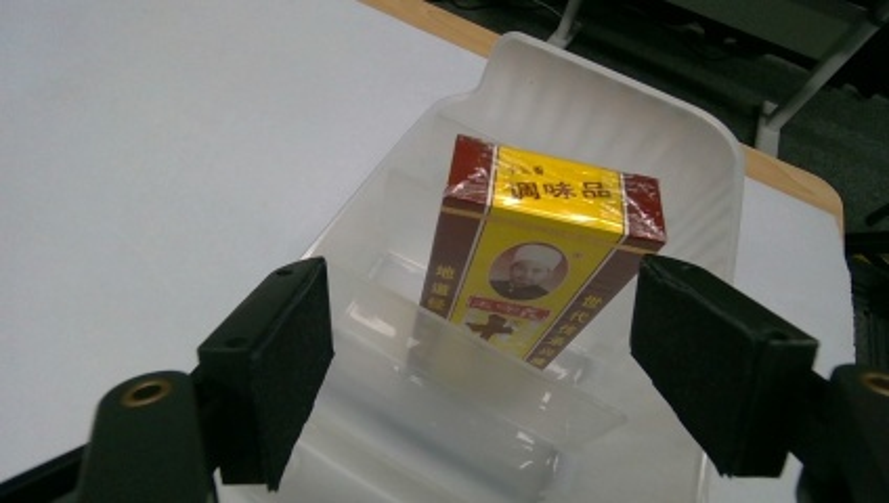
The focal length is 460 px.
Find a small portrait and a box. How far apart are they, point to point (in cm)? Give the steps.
Small portrait: at (529, 267), depth: about 13.6 cm
Box: at (550, 223), depth: about 11.8 cm
Gap across the image: about 1.2 cm
Depth gap = 13.6 - 11.8 = 1.8 cm
Straight-line distance = sqrt(gap across the image^2 + depth gap^2) = sqrt(1.2^2 + 1.8^2) = 2.2 cm
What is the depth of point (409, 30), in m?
0.372
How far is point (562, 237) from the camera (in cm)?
12.2
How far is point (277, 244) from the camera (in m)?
0.245
